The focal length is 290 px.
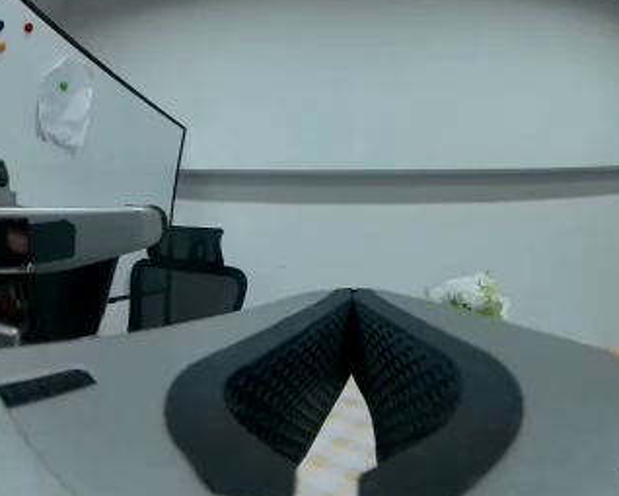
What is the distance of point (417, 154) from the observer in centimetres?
135.3

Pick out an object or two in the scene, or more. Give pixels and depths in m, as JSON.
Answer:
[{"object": "flowers", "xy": [473, 294], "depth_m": 0.492}]

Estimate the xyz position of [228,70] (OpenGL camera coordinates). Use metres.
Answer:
(-0.521, 1.013, -1.527)

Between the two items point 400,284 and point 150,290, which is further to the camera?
point 400,284

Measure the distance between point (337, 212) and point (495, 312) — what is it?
1.21 metres

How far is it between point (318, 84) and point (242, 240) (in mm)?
989

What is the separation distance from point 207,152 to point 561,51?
88.72 inches

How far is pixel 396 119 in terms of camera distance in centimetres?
136.0

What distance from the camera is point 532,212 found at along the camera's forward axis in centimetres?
137.1

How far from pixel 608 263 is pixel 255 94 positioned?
7.610 ft

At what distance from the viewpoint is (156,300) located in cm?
129.0

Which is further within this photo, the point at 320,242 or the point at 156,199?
the point at 320,242

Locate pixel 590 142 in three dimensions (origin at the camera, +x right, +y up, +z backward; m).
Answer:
(1.567, 0.473, -1.122)

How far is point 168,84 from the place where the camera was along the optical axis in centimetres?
161.3

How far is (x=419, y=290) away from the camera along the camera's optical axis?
152.9cm

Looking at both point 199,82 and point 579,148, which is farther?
point 199,82

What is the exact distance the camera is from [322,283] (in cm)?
164.8

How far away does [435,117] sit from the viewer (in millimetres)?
1316
